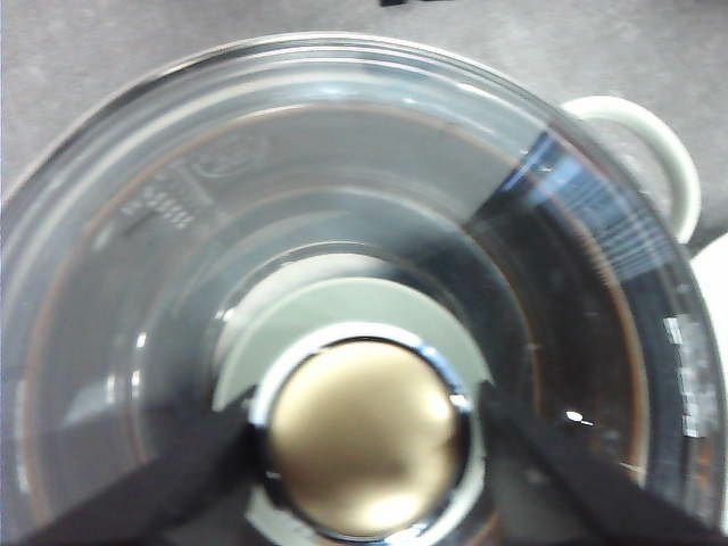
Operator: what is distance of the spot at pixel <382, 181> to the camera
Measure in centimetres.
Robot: Its depth is about 23.6 centimetres.
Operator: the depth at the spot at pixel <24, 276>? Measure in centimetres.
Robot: Roughly 16.2 centimetres.
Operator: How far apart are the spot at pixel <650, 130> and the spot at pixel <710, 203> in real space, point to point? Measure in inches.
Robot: 6.8 inches or so.
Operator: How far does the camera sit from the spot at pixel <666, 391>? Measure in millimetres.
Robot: About 178 millimetres from the camera.
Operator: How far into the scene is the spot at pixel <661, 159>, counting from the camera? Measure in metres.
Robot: Estimated at 0.201 metres.
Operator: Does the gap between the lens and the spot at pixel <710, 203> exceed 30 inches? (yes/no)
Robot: no
